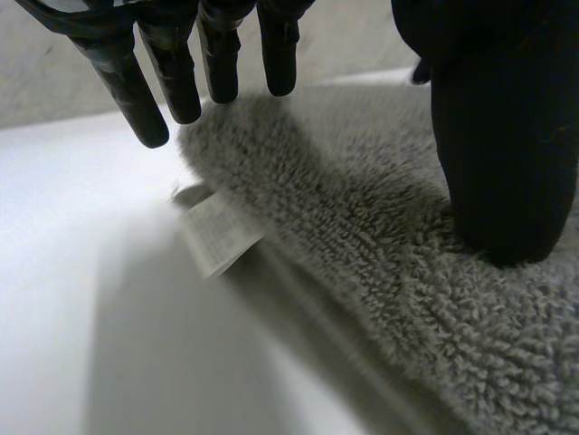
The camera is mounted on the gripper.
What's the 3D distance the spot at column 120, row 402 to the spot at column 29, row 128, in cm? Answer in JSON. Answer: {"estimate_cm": 49}
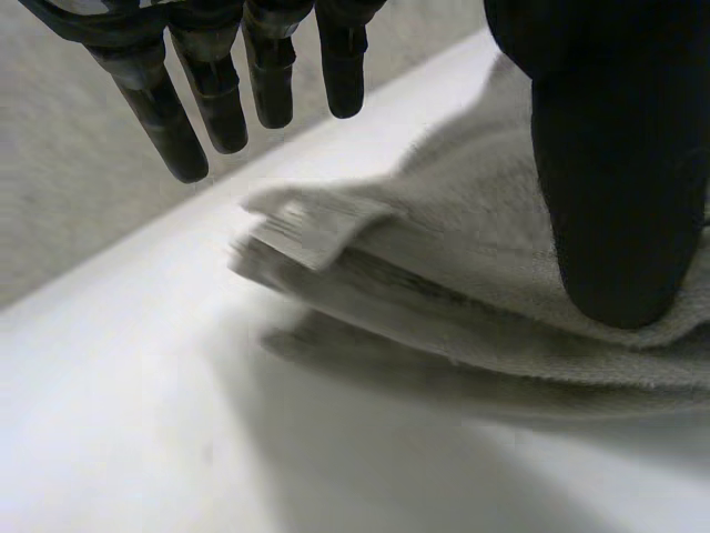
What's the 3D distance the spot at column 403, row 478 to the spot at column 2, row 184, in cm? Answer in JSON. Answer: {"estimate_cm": 57}
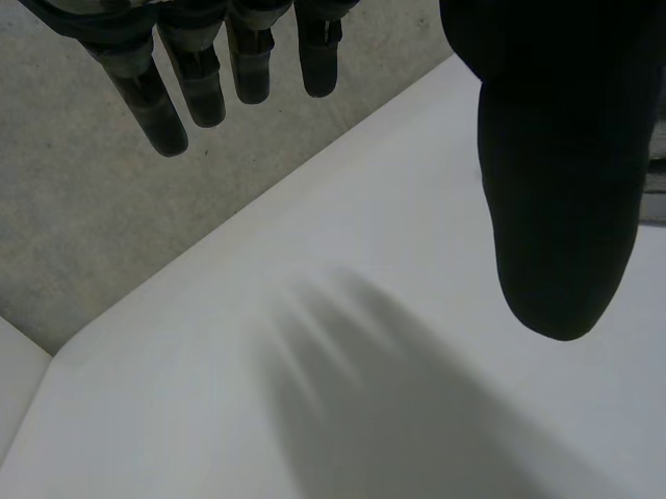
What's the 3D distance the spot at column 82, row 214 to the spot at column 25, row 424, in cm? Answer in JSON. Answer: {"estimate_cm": 27}
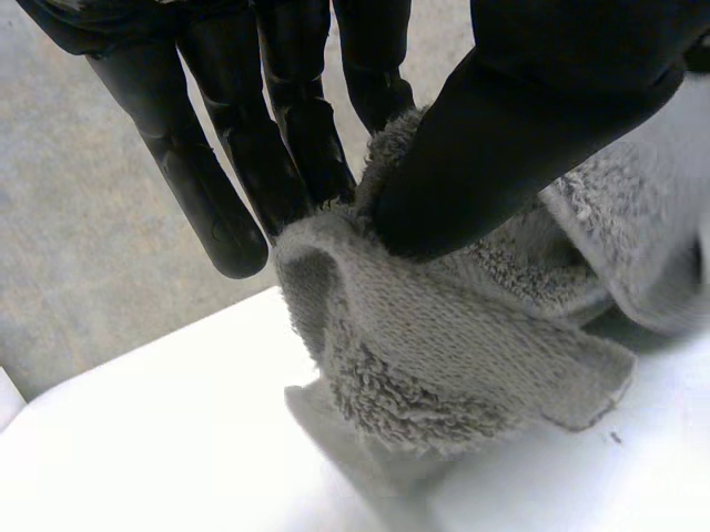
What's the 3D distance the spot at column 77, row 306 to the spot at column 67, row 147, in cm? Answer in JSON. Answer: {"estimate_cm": 24}
